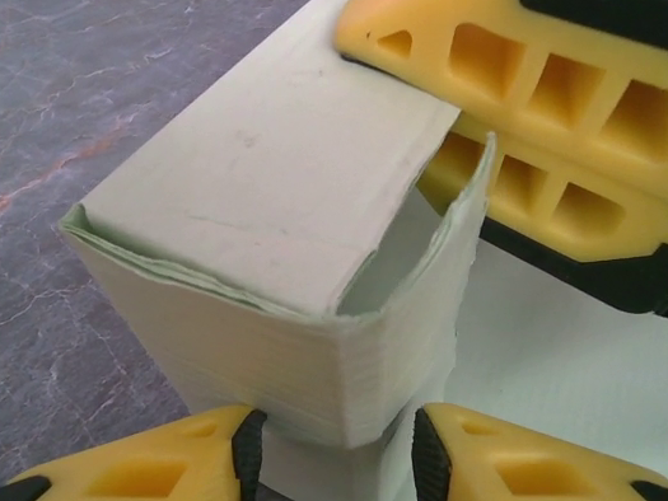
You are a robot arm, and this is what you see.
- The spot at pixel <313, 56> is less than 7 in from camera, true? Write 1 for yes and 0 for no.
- 1
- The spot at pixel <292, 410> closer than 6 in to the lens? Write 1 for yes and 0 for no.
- 1
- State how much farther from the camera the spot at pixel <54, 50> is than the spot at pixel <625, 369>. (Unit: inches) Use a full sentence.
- The spot at pixel <54, 50> is farther from the camera than the spot at pixel <625, 369> by 2.8 in.
